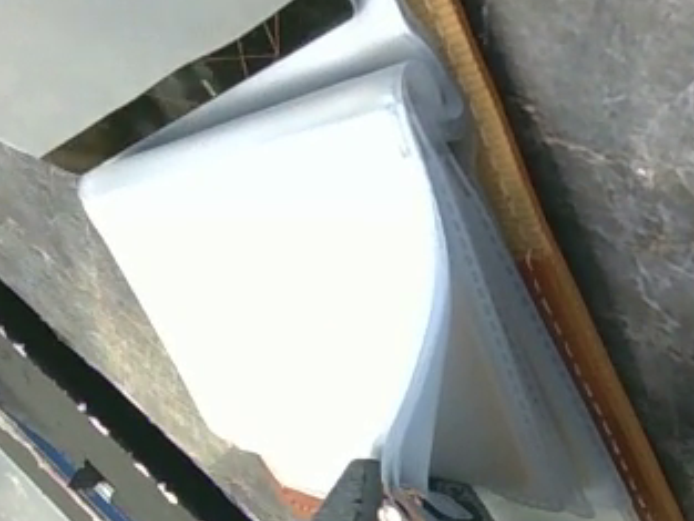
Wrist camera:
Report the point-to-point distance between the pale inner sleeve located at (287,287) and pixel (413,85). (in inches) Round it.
~2 inches

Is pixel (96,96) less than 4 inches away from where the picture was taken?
No

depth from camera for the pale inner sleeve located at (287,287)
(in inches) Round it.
~6 inches

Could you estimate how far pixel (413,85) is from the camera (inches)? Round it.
~4 inches

